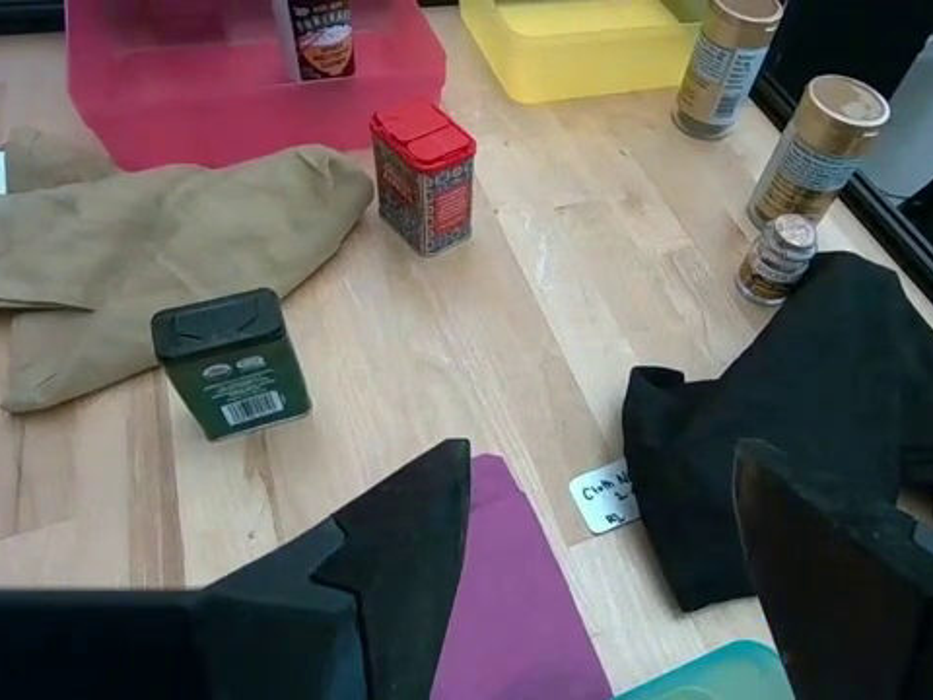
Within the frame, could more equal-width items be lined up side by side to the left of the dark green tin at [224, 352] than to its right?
no

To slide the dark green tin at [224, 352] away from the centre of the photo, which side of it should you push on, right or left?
right

